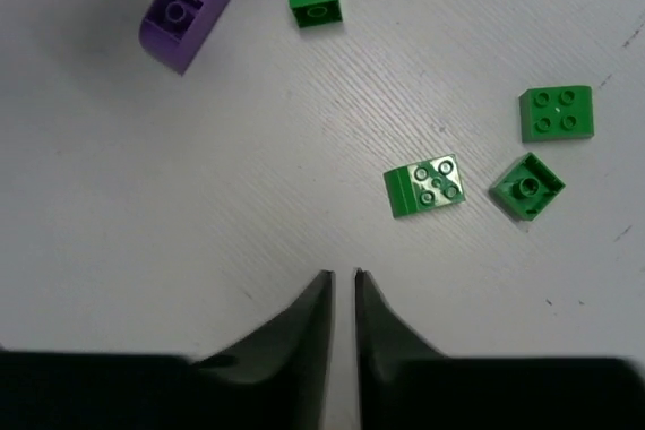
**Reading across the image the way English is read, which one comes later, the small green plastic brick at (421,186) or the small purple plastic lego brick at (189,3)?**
the small green plastic brick

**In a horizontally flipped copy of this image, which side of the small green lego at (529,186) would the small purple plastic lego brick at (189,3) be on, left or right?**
right

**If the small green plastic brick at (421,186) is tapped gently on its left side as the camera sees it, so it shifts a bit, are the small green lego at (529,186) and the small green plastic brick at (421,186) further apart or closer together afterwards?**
closer together

